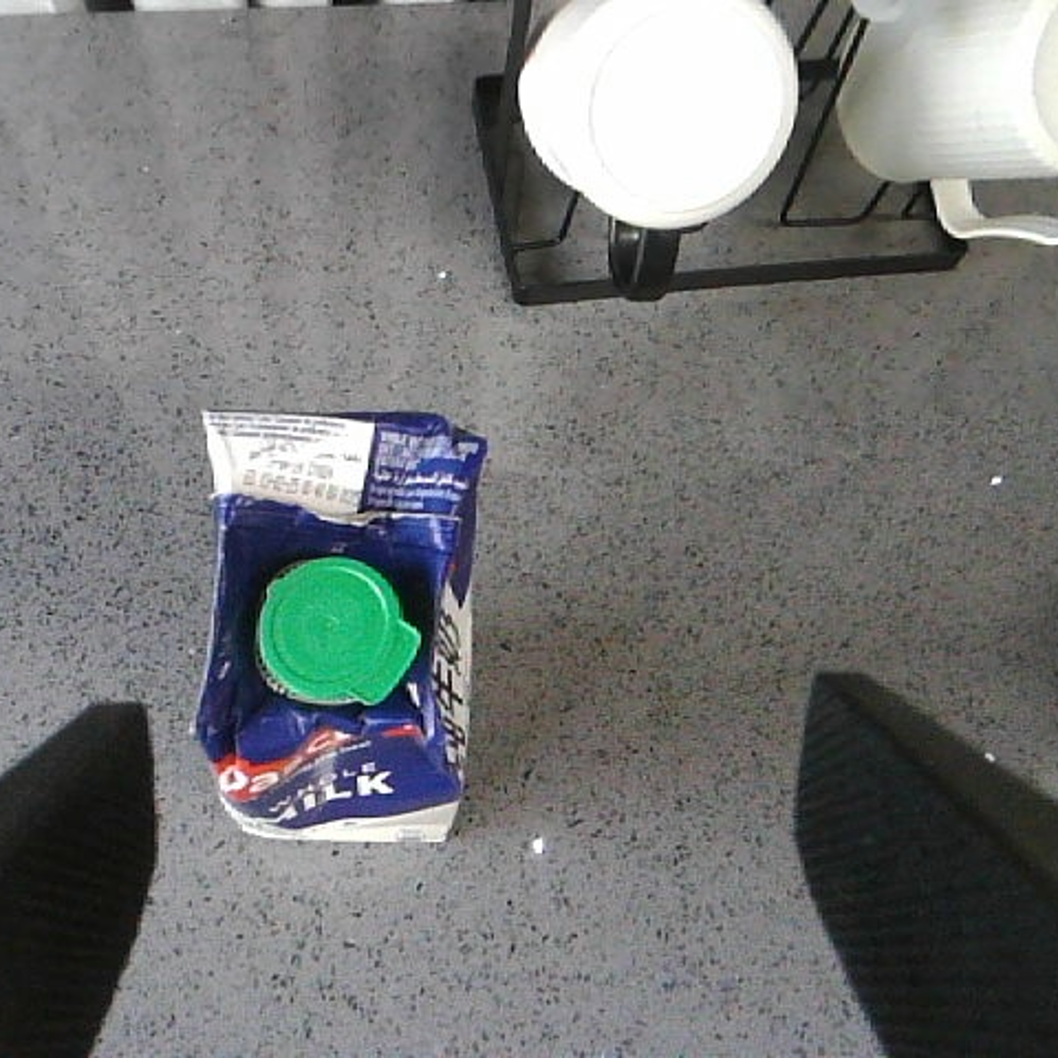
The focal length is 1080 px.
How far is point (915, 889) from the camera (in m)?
0.09
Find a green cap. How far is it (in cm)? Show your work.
Pixel: (338, 644)
Edge pixels: (258, 631), (417, 631)
Span in the image = 417 - 258 = 159 px
Real span ≈ 3.5 cm
Distance from the camera = focal length · real span / span in the image = 1080 · 3.5 / 159 = 23.8 cm
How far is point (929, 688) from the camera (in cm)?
45.3
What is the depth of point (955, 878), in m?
0.08
